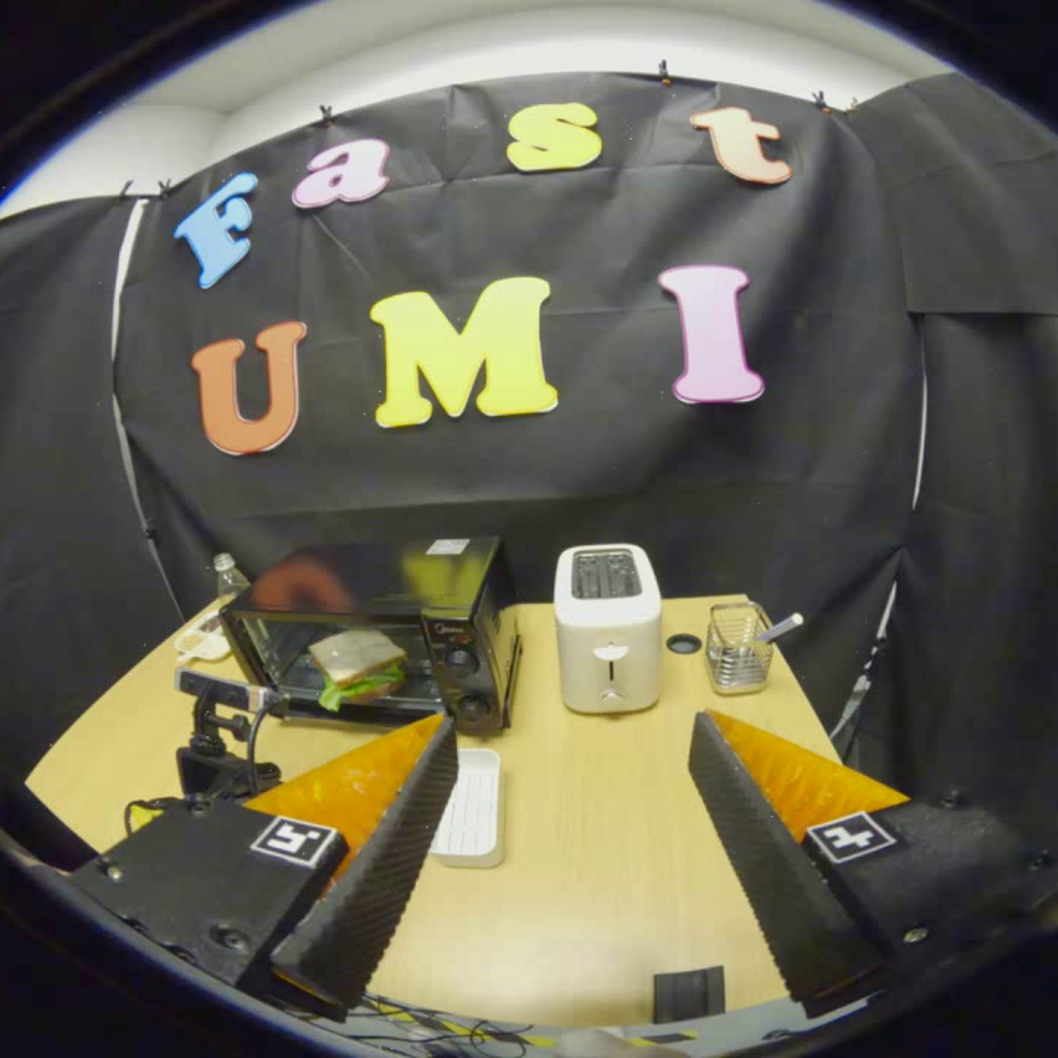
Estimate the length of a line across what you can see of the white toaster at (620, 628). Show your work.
True span ≈ 11.3 cm
Opposite edges: (557, 628), (660, 628)
Span in pixels = 660 - 557 = 103 px
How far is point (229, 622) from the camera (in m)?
0.473
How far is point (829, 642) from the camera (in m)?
0.936
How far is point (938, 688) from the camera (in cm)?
68.8
